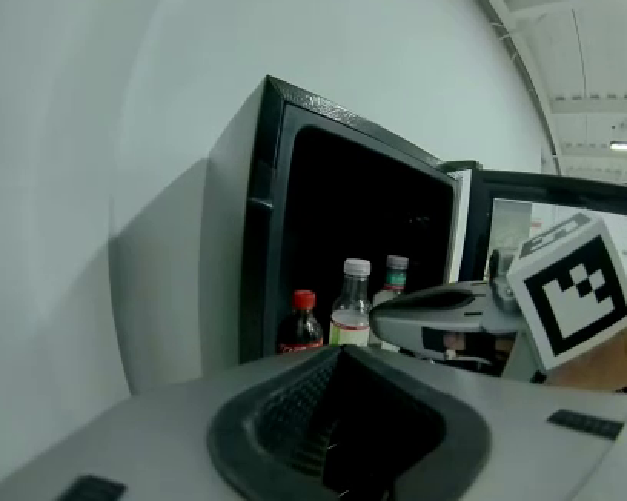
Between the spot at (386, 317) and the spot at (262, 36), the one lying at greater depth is the spot at (262, 36).
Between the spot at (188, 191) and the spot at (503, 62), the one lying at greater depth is the spot at (503, 62).
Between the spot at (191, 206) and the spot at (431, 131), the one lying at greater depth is the spot at (431, 131).
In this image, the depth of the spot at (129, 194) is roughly fifteen inches.
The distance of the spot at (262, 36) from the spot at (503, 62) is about eighty-four inches.
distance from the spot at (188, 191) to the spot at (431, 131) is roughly thirty-six inches
